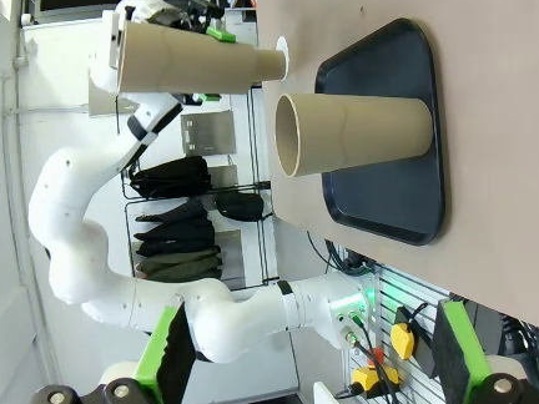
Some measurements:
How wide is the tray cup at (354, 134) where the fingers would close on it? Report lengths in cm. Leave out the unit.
7.4
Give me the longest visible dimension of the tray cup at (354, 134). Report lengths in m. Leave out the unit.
0.173
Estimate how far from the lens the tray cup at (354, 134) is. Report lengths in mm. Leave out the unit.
442
